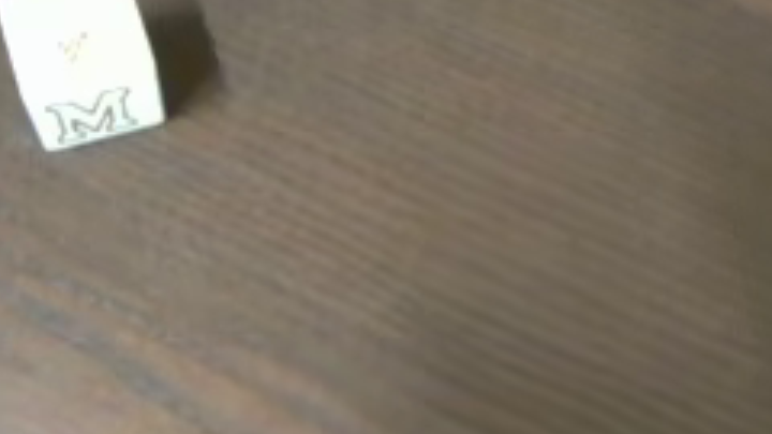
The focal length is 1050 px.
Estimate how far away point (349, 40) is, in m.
0.281
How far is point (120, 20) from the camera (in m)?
0.240
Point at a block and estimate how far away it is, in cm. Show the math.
Position in the image: (72, 20)
Edges: (19, 73), (146, 41)
Size in the image = √((146 - 19)² + (73 - 41)²) = 131 px
Actual size ≈ 3.0 cm
Distance from the camera = focal length × actual size / size in the image = 1050 × 3.0 / 131 = 24.0 cm
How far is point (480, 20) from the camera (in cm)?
28.8
